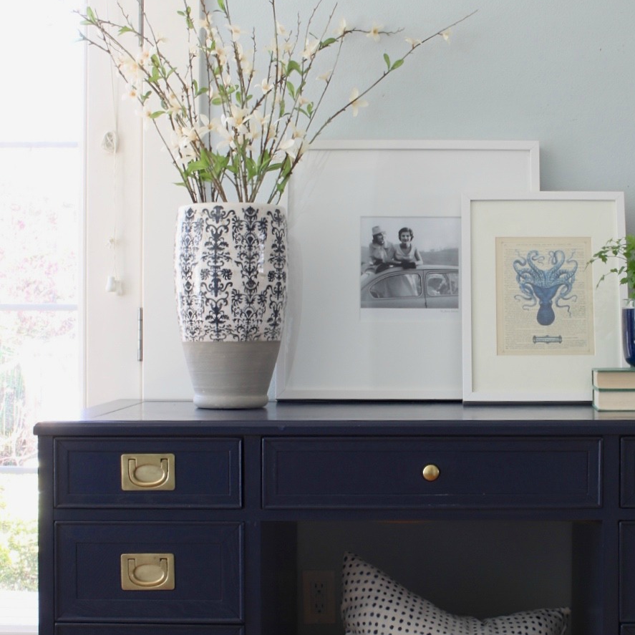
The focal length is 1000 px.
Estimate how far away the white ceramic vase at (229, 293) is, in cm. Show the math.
Endpoints: (229, 202), (229, 409)
Physical span ~ 39.1 cm
Apparent span = 409 - 202 = 207 px
Distance = focal length * physical span / apparent span = 1000 * 39.1 / 207 = 188.9 cm
